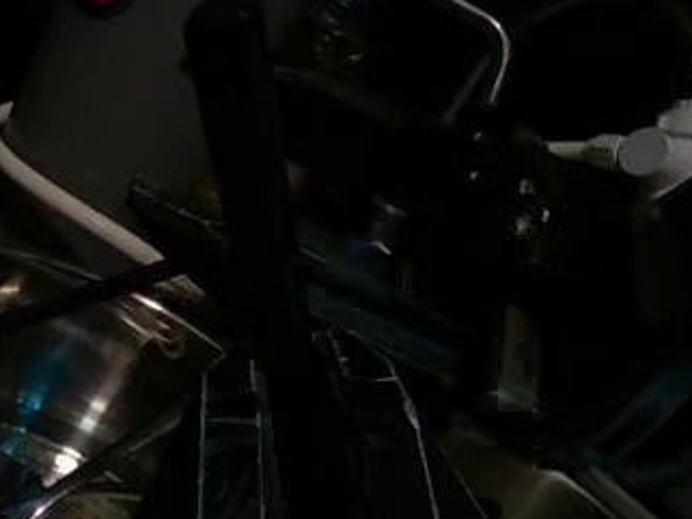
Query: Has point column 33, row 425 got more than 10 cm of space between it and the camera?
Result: Yes.
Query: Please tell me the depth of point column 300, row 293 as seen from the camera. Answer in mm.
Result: That's 96 mm.
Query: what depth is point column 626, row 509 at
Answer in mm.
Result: Point column 626, row 509 sits about 731 mm away.
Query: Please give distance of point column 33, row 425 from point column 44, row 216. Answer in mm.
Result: I'd say 194 mm.
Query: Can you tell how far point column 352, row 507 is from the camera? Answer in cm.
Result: Approximately 7.5 cm.
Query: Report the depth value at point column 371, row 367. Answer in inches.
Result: Estimated at 3.7 in.
